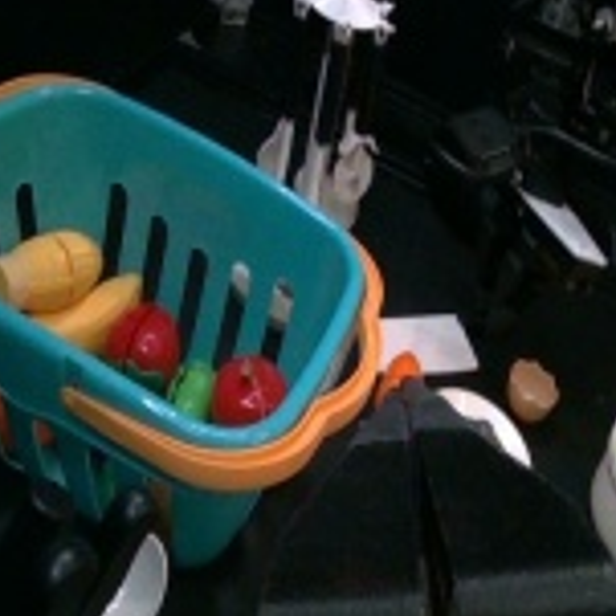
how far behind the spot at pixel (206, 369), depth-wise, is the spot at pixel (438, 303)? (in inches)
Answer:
6.5 in
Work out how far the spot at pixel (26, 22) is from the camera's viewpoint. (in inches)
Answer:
24.7 in
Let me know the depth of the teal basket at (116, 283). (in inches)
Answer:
18.4 in
